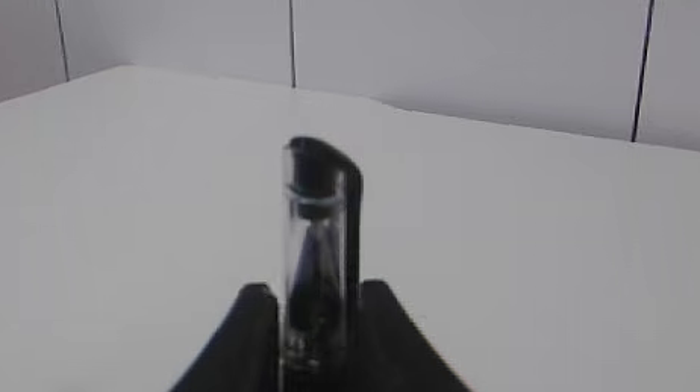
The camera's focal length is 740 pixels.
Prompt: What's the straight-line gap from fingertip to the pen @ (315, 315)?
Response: 13 millimeters

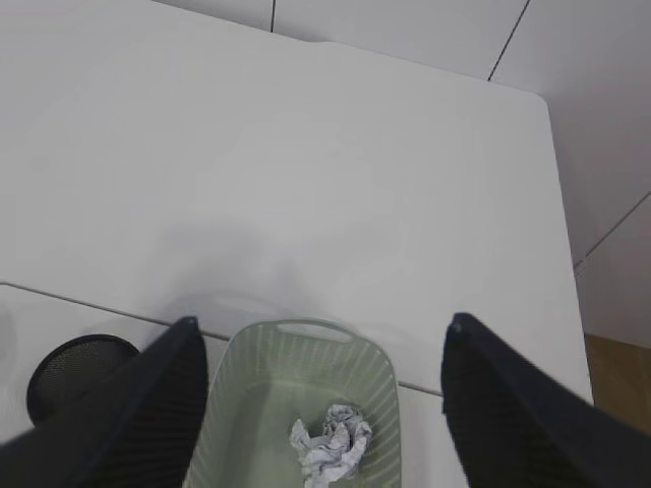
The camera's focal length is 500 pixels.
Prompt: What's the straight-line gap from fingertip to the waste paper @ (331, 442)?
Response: 329 millimeters

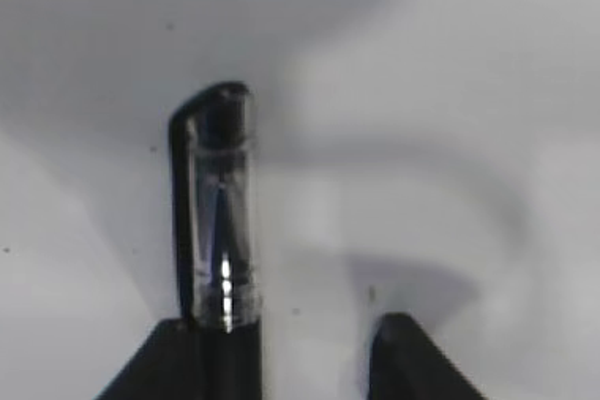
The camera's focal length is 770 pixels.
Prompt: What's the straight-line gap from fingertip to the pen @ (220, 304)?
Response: 16 millimeters

